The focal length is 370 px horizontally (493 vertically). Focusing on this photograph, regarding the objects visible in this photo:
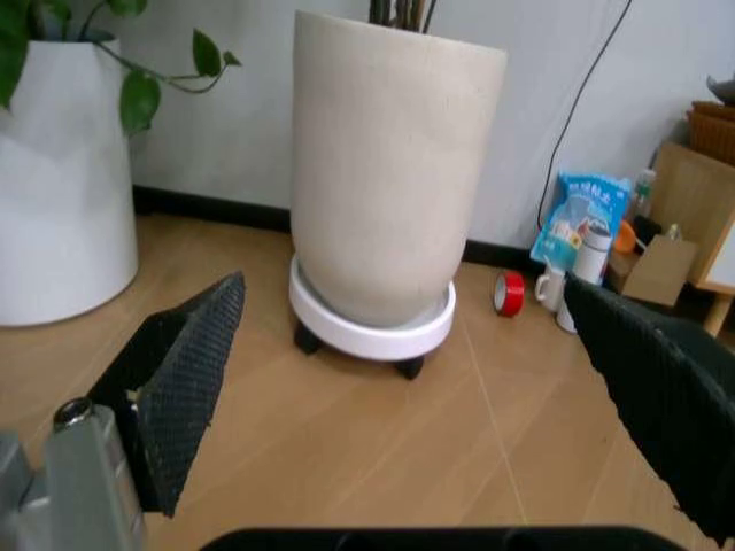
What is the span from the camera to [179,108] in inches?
42.62

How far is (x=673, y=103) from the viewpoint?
3.527ft

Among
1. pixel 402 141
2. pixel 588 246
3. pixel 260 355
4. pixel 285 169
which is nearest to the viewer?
pixel 402 141

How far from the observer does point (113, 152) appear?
2.552 feet

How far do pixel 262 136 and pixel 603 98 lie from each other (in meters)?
1.012

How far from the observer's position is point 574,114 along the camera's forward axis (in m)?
1.091

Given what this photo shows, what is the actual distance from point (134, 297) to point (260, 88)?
540mm

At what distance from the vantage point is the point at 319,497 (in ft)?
1.904

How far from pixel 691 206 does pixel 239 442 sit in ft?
3.937

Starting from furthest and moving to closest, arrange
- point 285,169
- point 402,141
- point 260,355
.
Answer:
point 285,169, point 260,355, point 402,141

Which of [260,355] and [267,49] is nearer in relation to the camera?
[260,355]

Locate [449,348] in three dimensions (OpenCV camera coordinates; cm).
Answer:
(20.8, 12.9, 89.9)

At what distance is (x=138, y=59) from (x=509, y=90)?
1065mm

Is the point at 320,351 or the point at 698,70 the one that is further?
the point at 698,70

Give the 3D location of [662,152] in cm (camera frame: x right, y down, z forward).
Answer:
(90.1, -28.3, 110.2)

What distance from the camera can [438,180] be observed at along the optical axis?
2.011ft

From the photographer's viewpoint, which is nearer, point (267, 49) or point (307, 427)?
point (307, 427)

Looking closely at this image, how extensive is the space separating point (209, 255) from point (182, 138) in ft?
0.988

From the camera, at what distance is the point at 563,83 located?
3.479 feet

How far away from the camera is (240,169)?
3.747 ft

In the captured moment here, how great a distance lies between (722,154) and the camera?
957 mm

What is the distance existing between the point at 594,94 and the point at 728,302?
557 mm

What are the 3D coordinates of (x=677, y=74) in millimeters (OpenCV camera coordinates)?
(899, -437, 1048)
